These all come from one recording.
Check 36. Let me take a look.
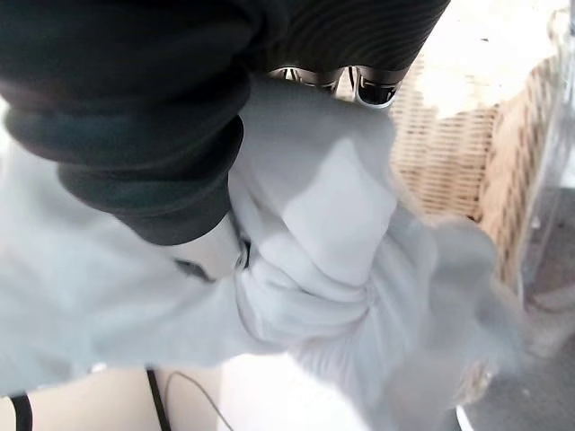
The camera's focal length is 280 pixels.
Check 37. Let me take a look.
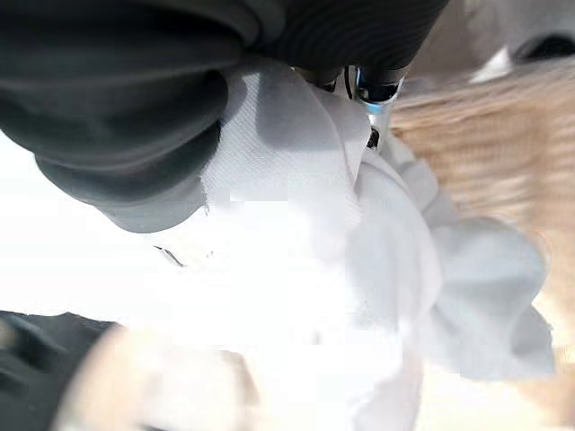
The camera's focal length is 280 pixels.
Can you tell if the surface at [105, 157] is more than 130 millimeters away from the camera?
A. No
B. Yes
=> A. No
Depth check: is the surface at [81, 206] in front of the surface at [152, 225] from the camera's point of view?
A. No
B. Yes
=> A. No
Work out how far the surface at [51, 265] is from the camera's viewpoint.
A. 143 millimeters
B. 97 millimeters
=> A. 143 millimeters
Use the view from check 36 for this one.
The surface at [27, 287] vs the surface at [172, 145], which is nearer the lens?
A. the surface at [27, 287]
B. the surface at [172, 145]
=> B. the surface at [172, 145]
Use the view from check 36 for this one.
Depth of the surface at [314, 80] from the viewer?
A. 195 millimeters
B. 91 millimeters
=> B. 91 millimeters
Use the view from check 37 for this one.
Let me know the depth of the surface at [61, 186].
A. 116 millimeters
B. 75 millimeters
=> B. 75 millimeters
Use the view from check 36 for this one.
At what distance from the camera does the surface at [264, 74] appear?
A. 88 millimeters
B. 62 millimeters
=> A. 88 millimeters
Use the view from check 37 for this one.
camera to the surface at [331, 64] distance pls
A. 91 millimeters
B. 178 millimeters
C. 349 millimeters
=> A. 91 millimeters
